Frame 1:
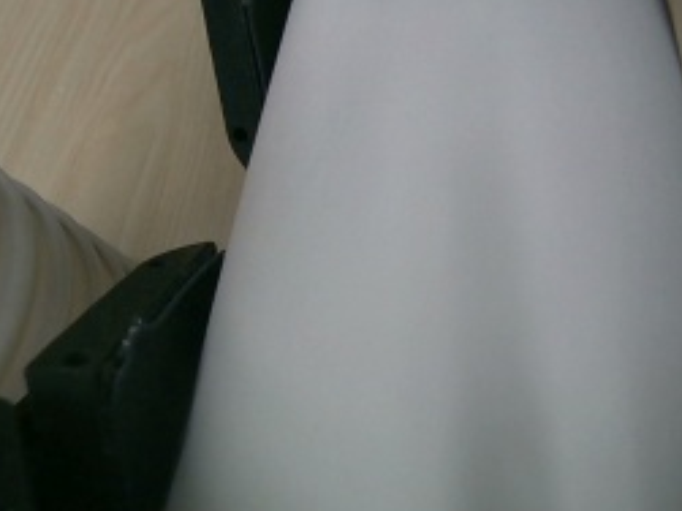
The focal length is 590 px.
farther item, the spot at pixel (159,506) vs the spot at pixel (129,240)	the spot at pixel (129,240)
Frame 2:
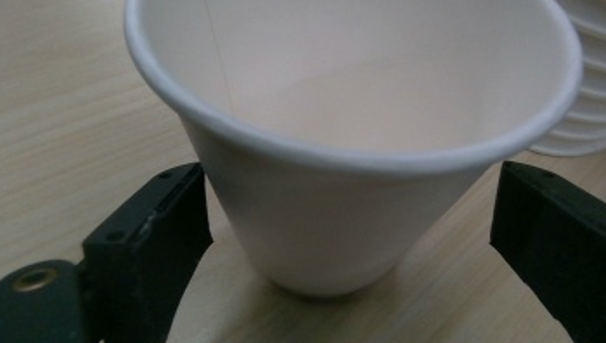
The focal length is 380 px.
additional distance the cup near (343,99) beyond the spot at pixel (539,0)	40 millimeters
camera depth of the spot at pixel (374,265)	105 millimeters
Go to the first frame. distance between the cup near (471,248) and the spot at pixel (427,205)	6 millimeters
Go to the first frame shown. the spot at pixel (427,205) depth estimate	60 millimeters
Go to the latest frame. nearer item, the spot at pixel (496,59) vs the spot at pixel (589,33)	the spot at pixel (496,59)
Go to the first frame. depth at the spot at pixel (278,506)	57 millimeters
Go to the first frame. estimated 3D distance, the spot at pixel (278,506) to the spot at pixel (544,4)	60 millimeters
